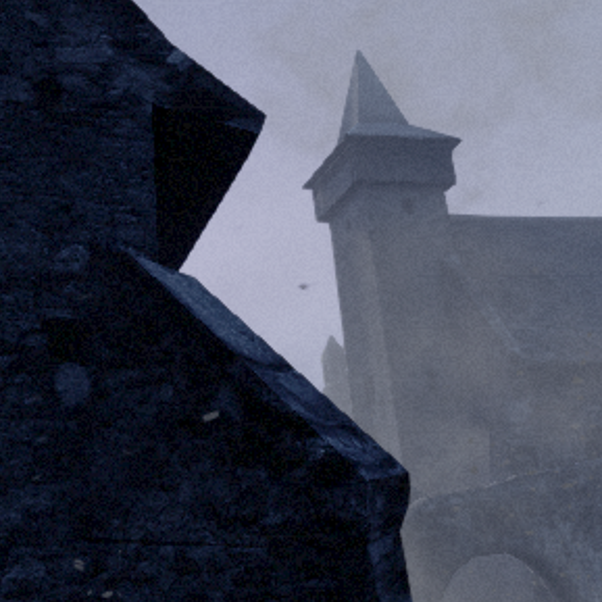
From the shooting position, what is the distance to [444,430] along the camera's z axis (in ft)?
70.8

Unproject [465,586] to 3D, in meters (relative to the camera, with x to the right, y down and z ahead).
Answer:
(4.50, 8.04, 20.50)

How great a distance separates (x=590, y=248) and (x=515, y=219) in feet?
8.97

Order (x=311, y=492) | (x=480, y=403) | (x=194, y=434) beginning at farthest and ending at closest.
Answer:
1. (x=480, y=403)
2. (x=194, y=434)
3. (x=311, y=492)

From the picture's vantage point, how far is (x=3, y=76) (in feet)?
12.1

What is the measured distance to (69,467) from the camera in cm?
334

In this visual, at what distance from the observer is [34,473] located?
10.8 ft

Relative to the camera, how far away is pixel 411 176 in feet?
77.0

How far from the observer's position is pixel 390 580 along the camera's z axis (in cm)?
310

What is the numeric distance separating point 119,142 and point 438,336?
1941 centimetres

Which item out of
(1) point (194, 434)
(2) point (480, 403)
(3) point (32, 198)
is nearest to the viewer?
(1) point (194, 434)

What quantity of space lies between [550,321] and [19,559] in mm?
20601

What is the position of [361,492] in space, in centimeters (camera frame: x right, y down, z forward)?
(22, 76, 281)

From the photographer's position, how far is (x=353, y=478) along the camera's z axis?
9.30 ft

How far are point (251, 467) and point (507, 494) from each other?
512 inches

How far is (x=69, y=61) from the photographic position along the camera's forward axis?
3846mm

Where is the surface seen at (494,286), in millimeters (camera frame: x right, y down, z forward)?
(6101, -590, 22702)

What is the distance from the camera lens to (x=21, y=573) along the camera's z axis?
10.4ft

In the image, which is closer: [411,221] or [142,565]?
[142,565]

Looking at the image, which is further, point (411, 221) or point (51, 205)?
point (411, 221)

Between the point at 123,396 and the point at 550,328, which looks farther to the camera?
the point at 550,328

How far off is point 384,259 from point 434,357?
11.5 feet

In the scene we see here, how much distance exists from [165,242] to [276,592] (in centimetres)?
395
